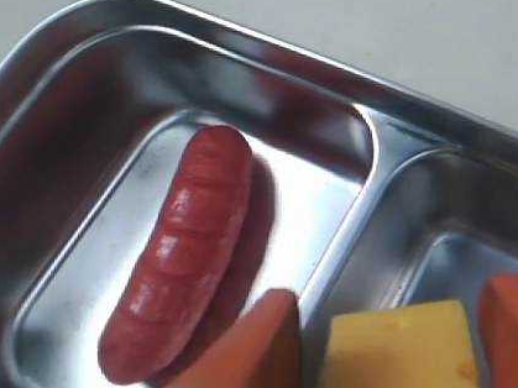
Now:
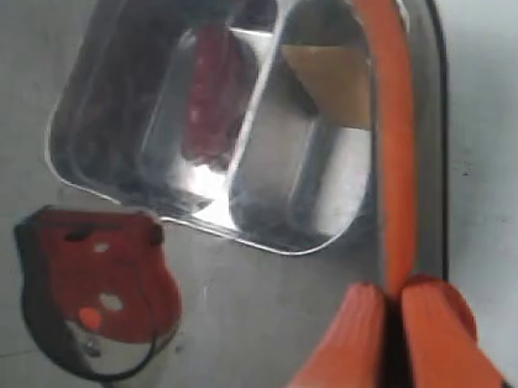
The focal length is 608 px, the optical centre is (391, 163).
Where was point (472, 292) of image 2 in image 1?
out of view
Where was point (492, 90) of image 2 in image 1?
out of view
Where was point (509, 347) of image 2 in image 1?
out of view
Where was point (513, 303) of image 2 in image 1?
out of view
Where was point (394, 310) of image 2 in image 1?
on the gripper
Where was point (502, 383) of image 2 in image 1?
on the gripper
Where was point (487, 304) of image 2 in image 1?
out of view
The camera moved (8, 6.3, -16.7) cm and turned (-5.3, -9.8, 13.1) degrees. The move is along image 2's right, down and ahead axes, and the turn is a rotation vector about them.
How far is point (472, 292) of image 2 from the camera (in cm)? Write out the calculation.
Same point in image 1: out of view, so can't triangulate
Depth ~ 31.5 cm
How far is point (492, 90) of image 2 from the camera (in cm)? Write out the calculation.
Same point in image 1: out of view, so can't triangulate
Depth ~ 34.0 cm
